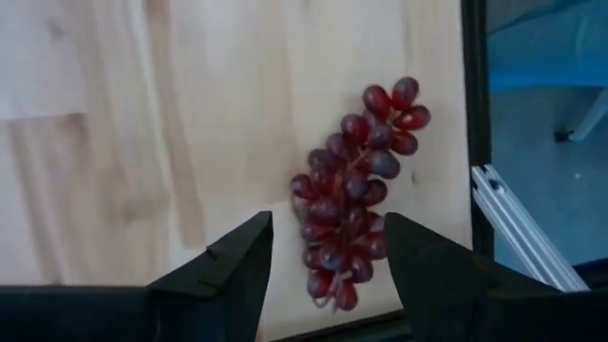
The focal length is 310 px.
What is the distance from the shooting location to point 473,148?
0.249 m

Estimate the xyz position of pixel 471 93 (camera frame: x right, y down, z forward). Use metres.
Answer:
(0.131, -0.064, 0.242)

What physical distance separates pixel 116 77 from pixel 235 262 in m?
0.183

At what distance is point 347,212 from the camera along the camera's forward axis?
204mm

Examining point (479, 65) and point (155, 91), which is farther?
point (479, 65)

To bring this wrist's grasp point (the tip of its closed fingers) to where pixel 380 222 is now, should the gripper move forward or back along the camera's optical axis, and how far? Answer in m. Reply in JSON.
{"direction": "forward", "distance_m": 0.095}

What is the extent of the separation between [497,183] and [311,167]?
6.01 inches

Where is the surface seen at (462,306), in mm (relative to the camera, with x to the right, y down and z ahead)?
(32, 28, 63)

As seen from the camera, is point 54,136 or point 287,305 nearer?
point 54,136

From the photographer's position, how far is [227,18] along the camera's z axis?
0.204 meters

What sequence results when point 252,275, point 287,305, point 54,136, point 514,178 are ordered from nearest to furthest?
point 252,275, point 54,136, point 287,305, point 514,178

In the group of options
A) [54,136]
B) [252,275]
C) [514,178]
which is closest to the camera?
[252,275]

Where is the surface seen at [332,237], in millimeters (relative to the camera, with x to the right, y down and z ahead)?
(17, 42, 202)

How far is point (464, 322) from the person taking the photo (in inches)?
2.47

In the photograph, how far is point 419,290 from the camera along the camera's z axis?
0.264 feet

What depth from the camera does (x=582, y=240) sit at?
1.296 meters

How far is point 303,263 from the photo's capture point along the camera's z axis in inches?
9.21

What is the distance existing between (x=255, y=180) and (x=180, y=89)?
7.8 centimetres

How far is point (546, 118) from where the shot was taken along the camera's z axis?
1.180 metres

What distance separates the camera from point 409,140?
0.671ft

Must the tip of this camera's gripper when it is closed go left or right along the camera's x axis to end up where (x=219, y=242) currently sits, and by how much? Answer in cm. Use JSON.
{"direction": "left", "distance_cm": 3.2}

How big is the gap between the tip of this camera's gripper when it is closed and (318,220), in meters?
0.096

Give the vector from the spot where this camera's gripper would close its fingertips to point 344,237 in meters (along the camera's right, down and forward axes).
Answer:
(0.015, 0.023, 0.091)

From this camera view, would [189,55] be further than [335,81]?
No

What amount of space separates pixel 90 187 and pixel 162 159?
4.9 cm

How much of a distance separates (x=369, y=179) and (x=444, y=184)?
8.5 cm

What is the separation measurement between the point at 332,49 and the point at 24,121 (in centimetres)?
20.2
